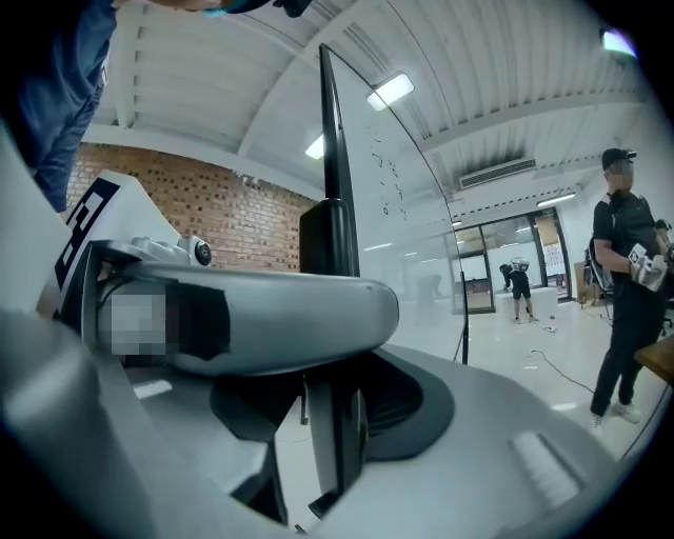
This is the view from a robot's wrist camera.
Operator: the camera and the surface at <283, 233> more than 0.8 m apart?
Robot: Yes.
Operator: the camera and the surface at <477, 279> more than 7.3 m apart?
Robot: No.
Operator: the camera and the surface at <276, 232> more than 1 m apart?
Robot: Yes.
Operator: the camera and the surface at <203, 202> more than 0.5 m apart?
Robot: Yes.
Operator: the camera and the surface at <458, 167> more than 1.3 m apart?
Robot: Yes.
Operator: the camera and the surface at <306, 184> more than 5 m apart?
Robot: No.
